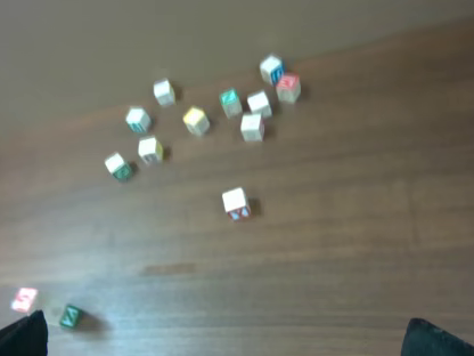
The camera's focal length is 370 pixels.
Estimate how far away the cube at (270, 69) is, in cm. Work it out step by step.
Physical size ≈ 4.7 cm
Edge pixels: (264, 80), (278, 57)
Apparent size = √((278 − 264)² + (80 − 57)²) = 27 px
Depth = focal length × physical size ÷ apparent size = 370 × 4.7 ÷ 27 = 64.4 cm
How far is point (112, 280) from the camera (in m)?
0.556
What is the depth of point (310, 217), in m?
0.507
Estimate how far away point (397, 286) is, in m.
0.427
